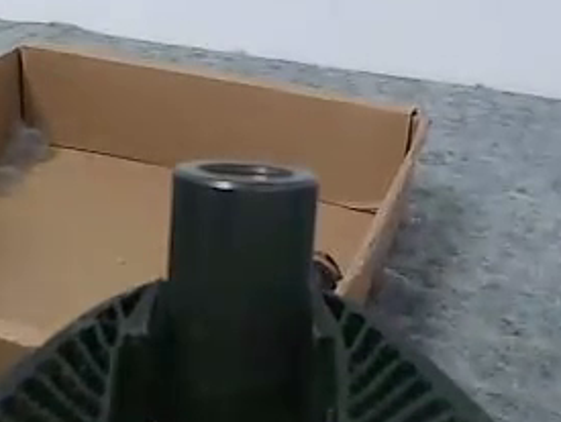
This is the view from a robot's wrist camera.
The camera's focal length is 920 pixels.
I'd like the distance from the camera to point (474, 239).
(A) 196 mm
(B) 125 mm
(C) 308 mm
C
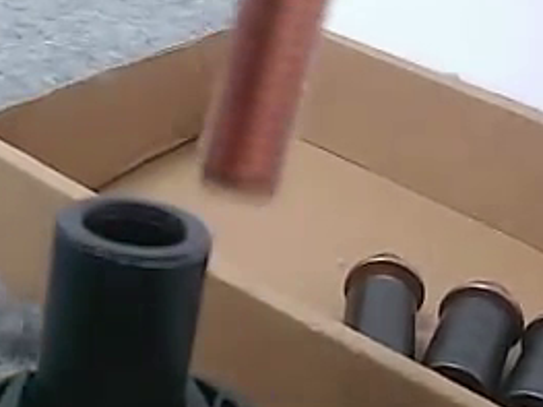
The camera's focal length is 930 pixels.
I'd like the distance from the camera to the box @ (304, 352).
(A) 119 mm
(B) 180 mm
B
